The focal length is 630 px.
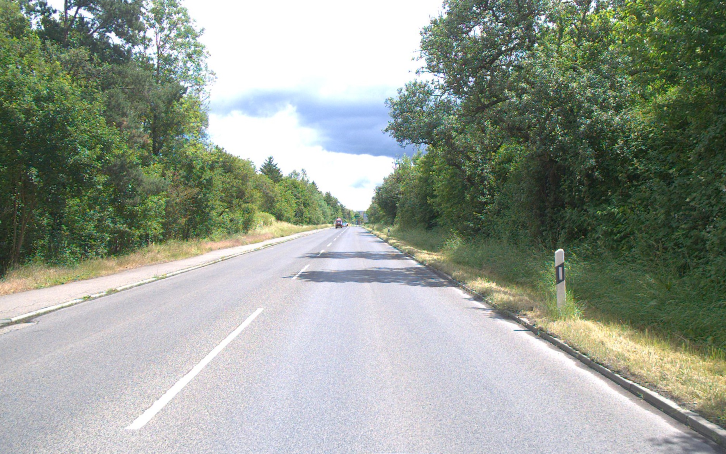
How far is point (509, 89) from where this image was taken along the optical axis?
58.2 ft

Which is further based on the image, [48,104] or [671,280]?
[48,104]

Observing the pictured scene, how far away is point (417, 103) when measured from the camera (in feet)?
101

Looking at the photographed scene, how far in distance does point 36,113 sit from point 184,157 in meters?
19.0

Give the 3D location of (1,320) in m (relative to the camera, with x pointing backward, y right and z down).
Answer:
(-11.16, -6.34, 1.56)

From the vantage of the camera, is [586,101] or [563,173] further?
[563,173]

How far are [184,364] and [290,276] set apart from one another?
11.2 m

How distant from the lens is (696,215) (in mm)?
12312

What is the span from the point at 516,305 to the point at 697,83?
5064mm

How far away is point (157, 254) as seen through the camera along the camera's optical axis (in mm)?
26981

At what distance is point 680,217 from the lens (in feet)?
40.6

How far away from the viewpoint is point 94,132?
19.5 m

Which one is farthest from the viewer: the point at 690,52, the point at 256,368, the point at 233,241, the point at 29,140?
the point at 233,241

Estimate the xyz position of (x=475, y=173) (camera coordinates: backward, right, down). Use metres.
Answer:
(-30.16, 5.42, -2.43)

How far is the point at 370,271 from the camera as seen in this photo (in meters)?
19.9

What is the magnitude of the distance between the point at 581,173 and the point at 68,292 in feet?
43.1

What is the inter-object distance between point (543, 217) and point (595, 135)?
4315 millimetres

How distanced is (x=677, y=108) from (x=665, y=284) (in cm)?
468

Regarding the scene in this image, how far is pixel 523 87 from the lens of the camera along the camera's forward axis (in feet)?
52.7

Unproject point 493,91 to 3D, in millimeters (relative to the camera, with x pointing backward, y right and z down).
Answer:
(-19217, 4012, -3954)

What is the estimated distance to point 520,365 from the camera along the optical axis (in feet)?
22.5

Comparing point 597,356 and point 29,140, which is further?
point 29,140

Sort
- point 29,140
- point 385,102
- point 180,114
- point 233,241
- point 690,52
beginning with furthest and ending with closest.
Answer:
1. point 233,241
2. point 180,114
3. point 385,102
4. point 29,140
5. point 690,52
